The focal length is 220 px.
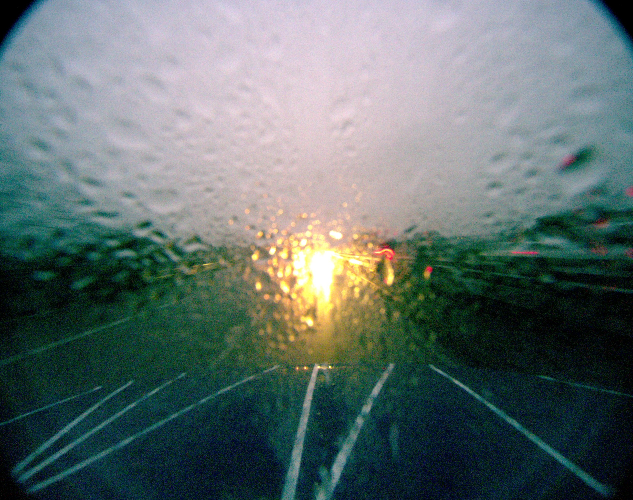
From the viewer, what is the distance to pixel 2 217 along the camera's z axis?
1270cm

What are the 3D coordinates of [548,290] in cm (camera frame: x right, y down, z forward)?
(468, 77, 451)

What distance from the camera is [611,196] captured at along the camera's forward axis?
2759cm

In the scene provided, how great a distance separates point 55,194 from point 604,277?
23.5m

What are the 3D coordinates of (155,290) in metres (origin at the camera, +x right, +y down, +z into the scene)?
(-7.96, 1.85, 10.92)

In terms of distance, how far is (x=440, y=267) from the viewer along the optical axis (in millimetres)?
8465

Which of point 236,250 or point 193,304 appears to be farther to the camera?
point 236,250

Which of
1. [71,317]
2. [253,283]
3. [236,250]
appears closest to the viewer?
[71,317]

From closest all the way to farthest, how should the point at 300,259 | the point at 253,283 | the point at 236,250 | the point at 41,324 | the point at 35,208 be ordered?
the point at 41,324
the point at 253,283
the point at 35,208
the point at 300,259
the point at 236,250

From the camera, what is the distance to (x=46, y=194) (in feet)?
41.3

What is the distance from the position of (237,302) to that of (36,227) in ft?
63.2

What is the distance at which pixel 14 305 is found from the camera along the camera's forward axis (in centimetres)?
640

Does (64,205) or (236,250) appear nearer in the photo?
(64,205)

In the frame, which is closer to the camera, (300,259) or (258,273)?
(258,273)

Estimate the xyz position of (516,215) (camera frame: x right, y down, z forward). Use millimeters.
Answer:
(39968, -7340, 44620)

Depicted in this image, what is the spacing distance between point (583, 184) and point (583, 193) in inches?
80.7

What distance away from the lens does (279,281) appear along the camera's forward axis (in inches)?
502

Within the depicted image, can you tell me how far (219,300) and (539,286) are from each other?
878 centimetres

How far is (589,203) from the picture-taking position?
28.0 meters

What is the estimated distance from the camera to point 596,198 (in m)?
28.3

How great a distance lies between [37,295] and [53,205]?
12.1 meters

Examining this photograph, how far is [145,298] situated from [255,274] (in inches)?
318

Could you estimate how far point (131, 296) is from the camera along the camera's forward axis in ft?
31.0
